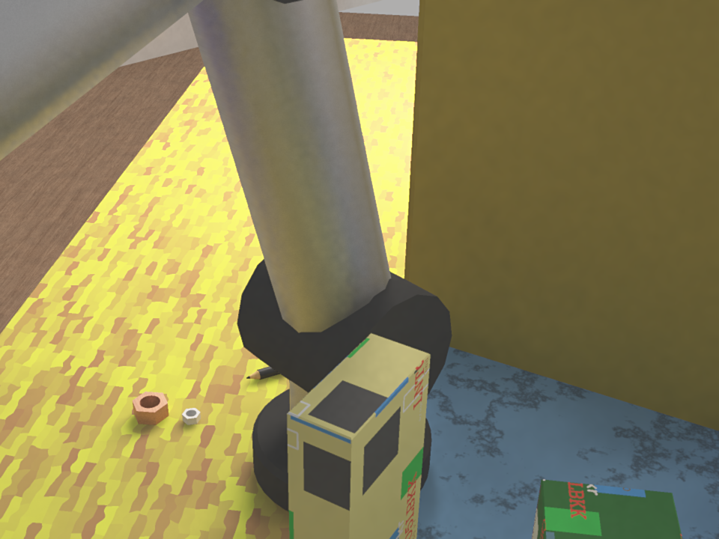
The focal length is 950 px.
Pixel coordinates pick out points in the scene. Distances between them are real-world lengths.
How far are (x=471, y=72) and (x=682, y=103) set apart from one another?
0.162 meters

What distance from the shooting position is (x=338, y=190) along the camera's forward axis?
21.91 inches

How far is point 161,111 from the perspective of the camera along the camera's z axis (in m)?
3.902

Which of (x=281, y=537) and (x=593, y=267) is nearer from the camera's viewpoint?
(x=281, y=537)

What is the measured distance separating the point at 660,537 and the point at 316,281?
250 millimetres

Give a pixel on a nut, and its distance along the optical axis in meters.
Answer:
[150,408], 0.772 meters

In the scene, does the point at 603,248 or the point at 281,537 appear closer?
the point at 281,537

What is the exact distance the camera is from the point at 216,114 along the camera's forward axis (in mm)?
1368

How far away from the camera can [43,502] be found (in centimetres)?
69.7

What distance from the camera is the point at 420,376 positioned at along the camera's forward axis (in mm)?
540

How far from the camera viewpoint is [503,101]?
0.745 meters

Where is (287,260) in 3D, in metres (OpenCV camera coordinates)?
(-0.044, -0.006, 0.587)

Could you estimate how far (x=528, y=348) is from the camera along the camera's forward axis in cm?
83.9

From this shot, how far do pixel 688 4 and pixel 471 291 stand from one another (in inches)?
11.98

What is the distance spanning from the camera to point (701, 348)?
2.490 ft

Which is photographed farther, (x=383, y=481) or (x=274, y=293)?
(x=274, y=293)

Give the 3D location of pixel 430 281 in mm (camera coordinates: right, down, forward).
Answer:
(64, 11, 857)

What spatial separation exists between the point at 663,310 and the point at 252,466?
13.71 inches
